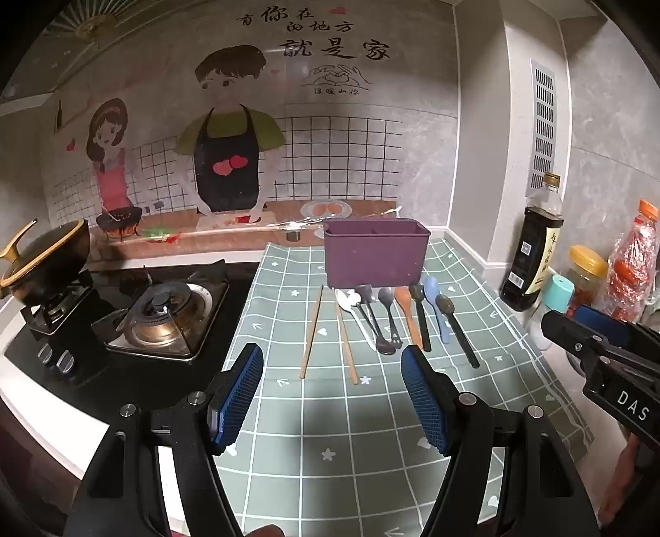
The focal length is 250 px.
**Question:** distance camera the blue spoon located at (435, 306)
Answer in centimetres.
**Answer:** 41.6 centimetres.

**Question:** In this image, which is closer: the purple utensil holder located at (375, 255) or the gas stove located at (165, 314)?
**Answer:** The gas stove.

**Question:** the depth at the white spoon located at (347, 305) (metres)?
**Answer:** 0.419 metres.

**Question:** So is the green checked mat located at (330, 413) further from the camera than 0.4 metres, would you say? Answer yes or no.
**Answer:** No.

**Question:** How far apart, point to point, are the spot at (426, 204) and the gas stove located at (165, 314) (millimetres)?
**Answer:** 600 millimetres.

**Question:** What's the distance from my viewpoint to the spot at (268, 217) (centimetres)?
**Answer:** 57.7 centimetres.

